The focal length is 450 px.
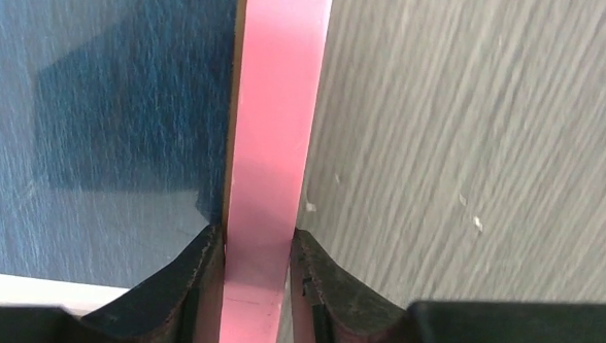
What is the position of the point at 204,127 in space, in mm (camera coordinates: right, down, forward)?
(-31, -14, 138)

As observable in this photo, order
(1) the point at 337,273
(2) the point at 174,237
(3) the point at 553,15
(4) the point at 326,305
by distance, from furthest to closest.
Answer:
(2) the point at 174,237 → (3) the point at 553,15 → (1) the point at 337,273 → (4) the point at 326,305

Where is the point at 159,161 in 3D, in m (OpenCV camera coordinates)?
(-0.047, -0.003, 0.142)

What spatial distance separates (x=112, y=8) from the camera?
12.2cm

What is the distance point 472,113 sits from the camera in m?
0.139

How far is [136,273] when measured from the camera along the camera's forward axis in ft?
0.529

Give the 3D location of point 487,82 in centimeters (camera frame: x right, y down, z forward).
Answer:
(5.3, -2.6, 13.5)

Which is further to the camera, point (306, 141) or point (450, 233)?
point (450, 233)

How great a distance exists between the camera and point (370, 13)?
126 millimetres

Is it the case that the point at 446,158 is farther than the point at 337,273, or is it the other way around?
the point at 446,158

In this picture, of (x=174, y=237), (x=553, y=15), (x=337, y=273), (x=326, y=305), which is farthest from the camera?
(x=174, y=237)

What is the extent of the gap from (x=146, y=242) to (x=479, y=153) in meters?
0.116

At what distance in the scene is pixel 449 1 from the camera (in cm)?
12.5

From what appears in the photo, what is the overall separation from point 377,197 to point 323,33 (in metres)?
0.062

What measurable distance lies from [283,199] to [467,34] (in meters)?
0.069

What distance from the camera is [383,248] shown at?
0.524ft

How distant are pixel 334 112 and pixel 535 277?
96mm

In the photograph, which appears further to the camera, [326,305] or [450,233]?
[450,233]

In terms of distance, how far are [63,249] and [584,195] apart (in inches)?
7.10

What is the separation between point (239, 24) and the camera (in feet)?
0.372

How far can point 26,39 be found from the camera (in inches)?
4.90

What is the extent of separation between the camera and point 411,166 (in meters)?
0.146

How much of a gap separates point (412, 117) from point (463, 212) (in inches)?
1.53
